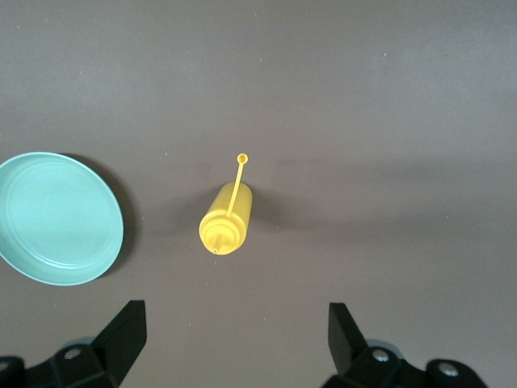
the mint-green plate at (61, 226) horizontal side vs hand: Left
the mint-green plate ahead of fingertips along the approach axis: 11.7 inches
